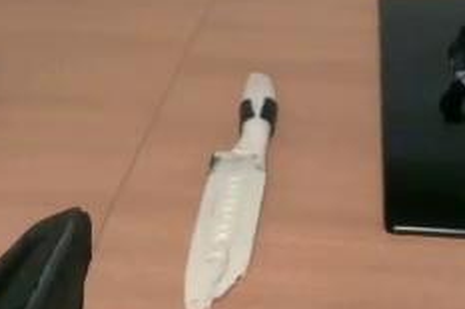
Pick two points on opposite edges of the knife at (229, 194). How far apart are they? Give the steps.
True size ~ 4.2 cm
Edges: (204, 189), (261, 201)
Size in the image = sqrt((261 - 204)**2 + (201 - 189)**2) = 58 px
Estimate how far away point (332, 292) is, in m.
0.402
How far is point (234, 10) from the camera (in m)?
0.730
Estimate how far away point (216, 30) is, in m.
0.687
